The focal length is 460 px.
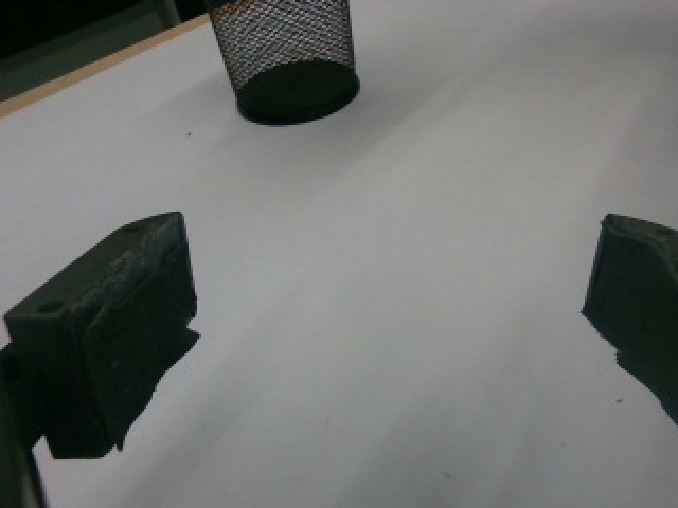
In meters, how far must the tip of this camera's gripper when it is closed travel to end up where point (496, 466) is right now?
0.065

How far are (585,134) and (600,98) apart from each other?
0.139ft

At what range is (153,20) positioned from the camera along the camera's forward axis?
1729mm

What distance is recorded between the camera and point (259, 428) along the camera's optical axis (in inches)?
5.66

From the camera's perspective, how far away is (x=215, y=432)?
0.476 feet

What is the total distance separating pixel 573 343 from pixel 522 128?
0.456 ft

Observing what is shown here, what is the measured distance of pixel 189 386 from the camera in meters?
0.159

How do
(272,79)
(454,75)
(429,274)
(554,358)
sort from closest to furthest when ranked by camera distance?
(554,358), (429,274), (272,79), (454,75)

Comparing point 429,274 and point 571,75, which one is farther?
point 571,75

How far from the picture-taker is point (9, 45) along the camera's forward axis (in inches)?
56.96

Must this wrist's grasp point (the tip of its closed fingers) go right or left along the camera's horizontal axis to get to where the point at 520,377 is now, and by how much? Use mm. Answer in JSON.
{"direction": "right", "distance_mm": 42}

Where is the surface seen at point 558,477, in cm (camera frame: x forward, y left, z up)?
(12.0, -5.9, -6.0)

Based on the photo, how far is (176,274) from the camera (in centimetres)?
8.9

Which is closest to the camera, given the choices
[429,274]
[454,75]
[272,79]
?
[429,274]

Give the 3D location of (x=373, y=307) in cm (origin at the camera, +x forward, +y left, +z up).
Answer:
(17.1, -1.3, -2.0)

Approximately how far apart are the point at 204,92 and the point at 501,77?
0.211 m

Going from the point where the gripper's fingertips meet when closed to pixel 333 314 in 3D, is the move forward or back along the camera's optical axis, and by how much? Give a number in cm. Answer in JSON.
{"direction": "forward", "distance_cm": 6.1}

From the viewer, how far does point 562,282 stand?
16.6 centimetres

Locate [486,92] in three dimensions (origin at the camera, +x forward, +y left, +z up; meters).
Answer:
(0.280, -0.091, 0.100)

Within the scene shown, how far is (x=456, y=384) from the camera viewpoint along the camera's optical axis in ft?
0.472

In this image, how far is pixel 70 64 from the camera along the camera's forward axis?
158.3 cm

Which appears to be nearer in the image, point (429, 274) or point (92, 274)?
point (92, 274)

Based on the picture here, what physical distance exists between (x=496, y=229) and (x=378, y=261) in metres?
0.052

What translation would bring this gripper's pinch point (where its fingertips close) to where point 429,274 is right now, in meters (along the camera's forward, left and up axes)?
(0.068, -0.020, -0.006)

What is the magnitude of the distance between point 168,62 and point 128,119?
0.331 ft

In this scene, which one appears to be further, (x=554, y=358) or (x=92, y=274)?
(x=554, y=358)

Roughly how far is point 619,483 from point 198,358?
0.445 ft
